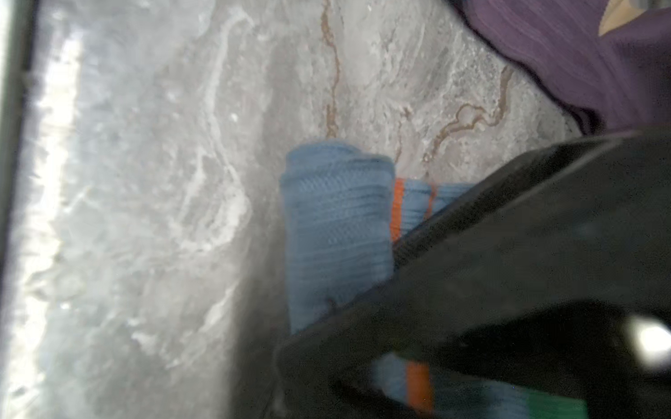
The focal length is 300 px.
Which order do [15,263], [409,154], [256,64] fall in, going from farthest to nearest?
1. [409,154]
2. [256,64]
3. [15,263]

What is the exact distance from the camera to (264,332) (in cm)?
9.2

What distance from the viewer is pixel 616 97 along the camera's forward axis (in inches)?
7.02

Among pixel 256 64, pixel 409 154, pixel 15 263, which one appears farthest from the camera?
pixel 409 154

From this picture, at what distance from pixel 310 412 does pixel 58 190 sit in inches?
3.05

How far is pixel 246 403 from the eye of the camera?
0.088 metres

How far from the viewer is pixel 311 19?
10.6cm

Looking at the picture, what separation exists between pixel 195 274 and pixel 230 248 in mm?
11

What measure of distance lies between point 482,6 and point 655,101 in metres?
0.157

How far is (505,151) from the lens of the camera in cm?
14.6

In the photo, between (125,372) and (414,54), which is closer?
(125,372)

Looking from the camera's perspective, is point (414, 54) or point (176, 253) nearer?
point (176, 253)

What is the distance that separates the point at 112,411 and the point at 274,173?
0.072 m

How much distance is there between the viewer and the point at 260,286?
0.304ft

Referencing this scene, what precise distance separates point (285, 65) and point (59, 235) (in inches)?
2.94

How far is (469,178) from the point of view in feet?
0.441

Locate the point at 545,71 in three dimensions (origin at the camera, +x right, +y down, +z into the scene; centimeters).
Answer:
(10.4, -6.4, 15.2)

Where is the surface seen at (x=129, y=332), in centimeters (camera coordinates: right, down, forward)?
(-5.3, 3.0, 7.8)

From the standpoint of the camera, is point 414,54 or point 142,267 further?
point 414,54

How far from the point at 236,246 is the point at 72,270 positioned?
38mm

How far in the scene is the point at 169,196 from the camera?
0.275ft

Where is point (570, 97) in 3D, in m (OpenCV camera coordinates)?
(0.125, -0.055, 0.162)

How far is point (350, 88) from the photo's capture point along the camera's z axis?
0.111 m
